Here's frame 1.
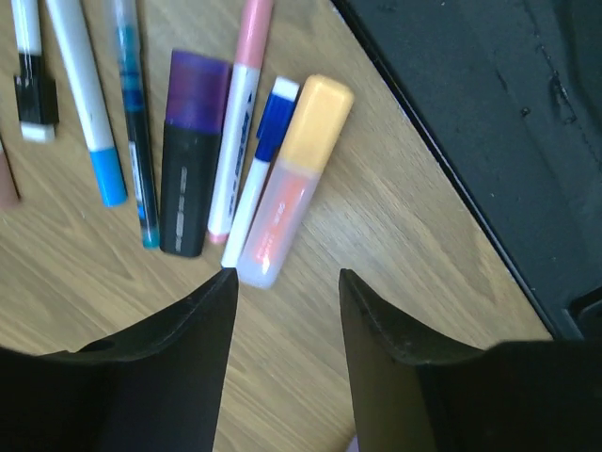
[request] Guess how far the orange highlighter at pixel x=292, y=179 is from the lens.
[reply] 18.2 centimetres.
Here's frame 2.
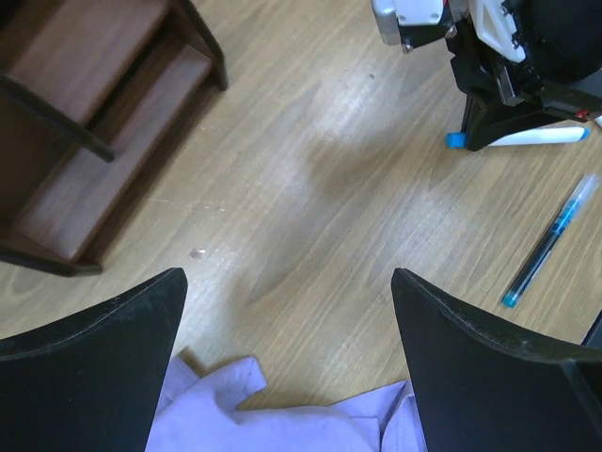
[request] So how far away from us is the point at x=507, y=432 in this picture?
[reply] 6.8 centimetres.
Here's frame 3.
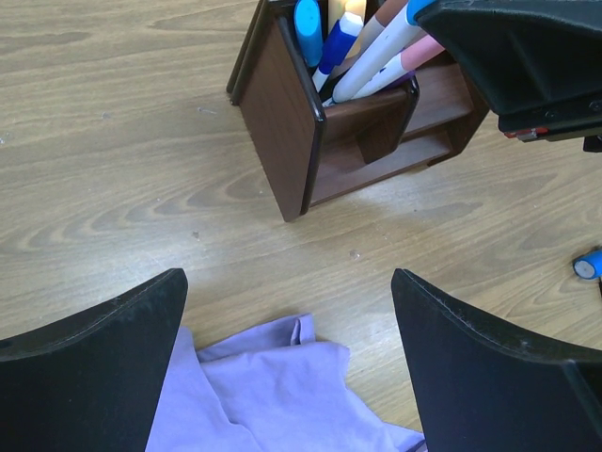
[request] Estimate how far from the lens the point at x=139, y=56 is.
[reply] 32.8 centimetres.
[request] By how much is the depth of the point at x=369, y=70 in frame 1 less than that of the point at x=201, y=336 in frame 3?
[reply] 13.5 centimetres.
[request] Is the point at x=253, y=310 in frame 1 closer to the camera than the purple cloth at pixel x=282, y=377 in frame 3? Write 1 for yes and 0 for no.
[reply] 1
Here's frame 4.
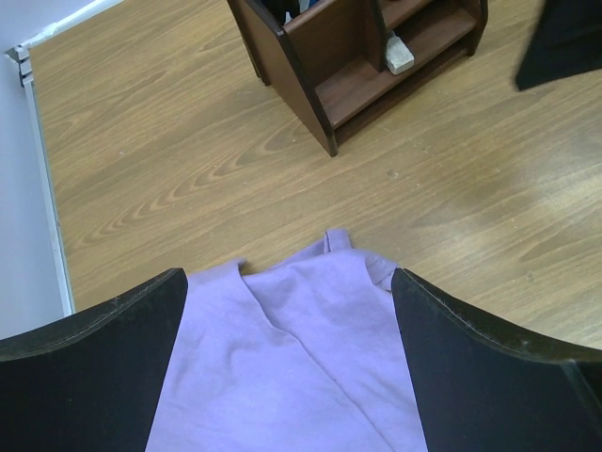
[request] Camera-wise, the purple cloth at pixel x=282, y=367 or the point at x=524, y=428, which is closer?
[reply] The point at x=524, y=428.
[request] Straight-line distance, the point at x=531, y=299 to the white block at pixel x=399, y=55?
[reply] 24.3 centimetres.
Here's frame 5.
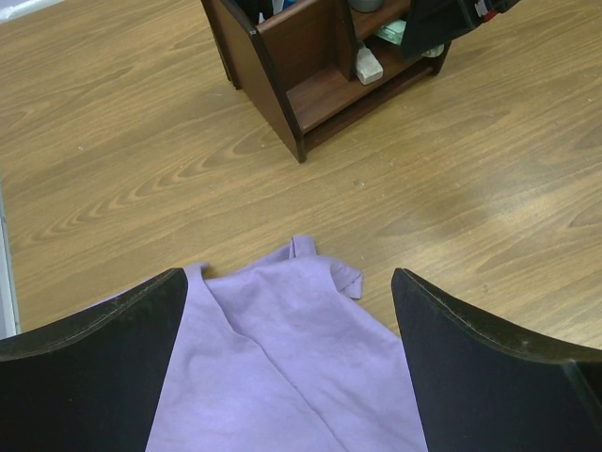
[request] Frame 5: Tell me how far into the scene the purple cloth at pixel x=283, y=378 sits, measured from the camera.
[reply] 30.9 centimetres.
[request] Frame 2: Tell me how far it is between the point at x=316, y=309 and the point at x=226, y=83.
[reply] 19.7 centimetres.
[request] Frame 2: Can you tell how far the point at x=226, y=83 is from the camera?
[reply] 29.9 centimetres.
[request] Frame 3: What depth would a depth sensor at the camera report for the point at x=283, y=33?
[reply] 22.3 centimetres.
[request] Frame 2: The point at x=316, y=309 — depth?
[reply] 29.4 centimetres.
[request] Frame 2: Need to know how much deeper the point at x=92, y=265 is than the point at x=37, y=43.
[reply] 5.7 centimetres.
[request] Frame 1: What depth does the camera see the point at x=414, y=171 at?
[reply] 19.7 centimetres.
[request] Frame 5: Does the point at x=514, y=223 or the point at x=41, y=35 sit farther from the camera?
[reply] The point at x=41, y=35.
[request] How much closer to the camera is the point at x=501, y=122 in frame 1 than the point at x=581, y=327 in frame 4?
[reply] 11.1 centimetres.
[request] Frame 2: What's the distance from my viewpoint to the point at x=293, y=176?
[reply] 30.4 centimetres.
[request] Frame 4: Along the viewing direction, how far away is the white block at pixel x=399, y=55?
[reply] 33.1 centimetres.
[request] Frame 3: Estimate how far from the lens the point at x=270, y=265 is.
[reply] 33.8 centimetres.
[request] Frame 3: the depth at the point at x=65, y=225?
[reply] 29.1 centimetres.
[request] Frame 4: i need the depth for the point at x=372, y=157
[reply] 37.1 centimetres.
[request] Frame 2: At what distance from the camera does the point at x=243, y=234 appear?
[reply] 29.5 centimetres.
